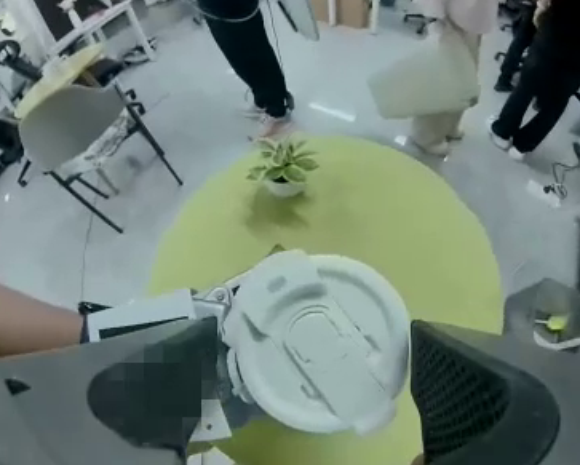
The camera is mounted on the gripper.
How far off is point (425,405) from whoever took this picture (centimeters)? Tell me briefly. 7.3 centimeters, roughly.
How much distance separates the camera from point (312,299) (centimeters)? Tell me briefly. That's 10.9 centimeters.
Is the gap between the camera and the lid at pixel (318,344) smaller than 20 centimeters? Yes.
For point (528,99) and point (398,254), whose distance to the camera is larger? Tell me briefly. Point (528,99) is the farther one.
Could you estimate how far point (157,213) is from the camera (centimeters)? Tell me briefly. Depth: 125.9 centimeters.
